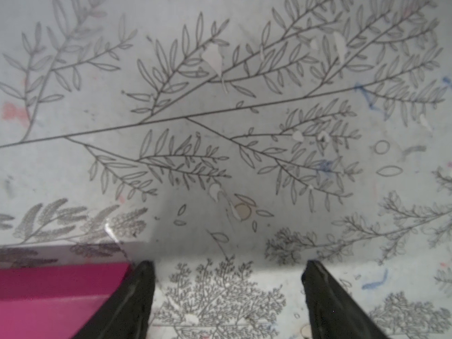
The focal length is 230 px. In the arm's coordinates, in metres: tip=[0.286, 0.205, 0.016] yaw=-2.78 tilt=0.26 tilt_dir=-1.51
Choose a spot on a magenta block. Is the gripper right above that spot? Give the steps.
Magenta block: pixel (29, 306)
Where the gripper would land: (229, 264)
Gap right in the picture ~ -0.072 m
Gap up in the picture ~ 0.000 m
Picture right, in the arm's axes = (cos(yaw), sin(yaw)) = (cos(-2.78), sin(-2.78)) = (-0.935, -0.354)
Picture up, in the arm's axes = (-sin(yaw), cos(yaw)) = (0.354, -0.935)
Move = gap right * picture right + gap up * picture up = -0.072 * (-0.935, -0.354) + 0.000 * (0.354, -0.935) = (0.067, 0.025) m
Target = tip + move = (0.286, 0.205) + (0.067, 0.025) = (0.353, 0.230) m
Length of the move = sqrt(0.067**2 + 0.025**2) = 0.072 m
Lined up (within 0.02 m)? 0.072 >= 0.02, so no
